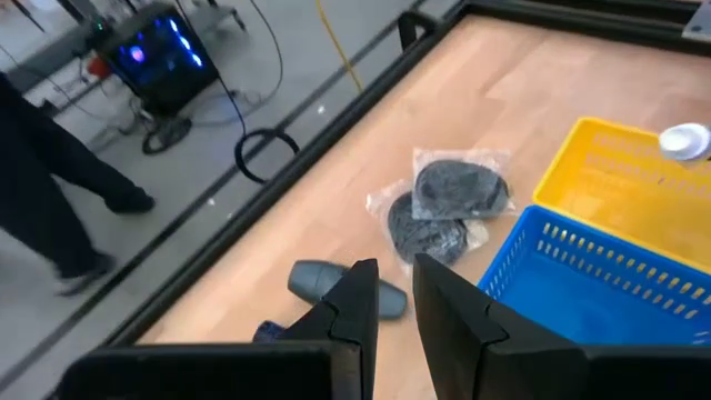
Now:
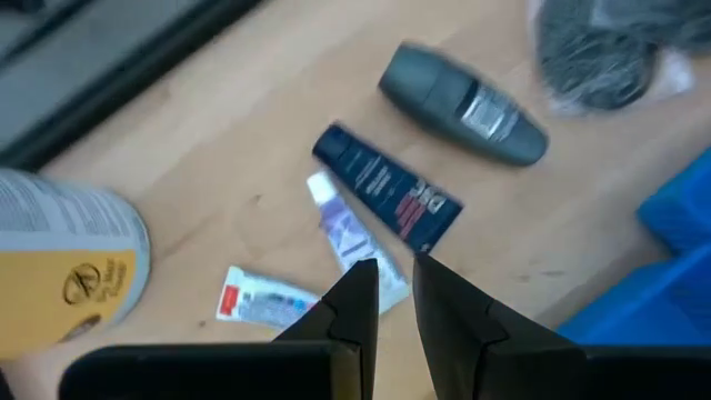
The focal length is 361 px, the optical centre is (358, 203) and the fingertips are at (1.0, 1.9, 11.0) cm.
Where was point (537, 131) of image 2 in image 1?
[399, 292]
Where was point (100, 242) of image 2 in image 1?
out of view
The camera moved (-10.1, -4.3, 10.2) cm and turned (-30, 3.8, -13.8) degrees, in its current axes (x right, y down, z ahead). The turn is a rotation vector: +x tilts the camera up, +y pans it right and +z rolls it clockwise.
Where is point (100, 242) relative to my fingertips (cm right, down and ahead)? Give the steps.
Same point in image 1: out of view, so can't triangulate
Estimated depth ~ 21.6 cm
Right of the camera ~ -15.7 cm
Down from the camera ~ 2.4 cm
Offset = (right, down, depth) - fingertips = (-15.7, 2.4, 21.6) - (1.0, 1.9, 11.0) = (-16.7, 0.5, 10.6) cm
Between the fingers? no
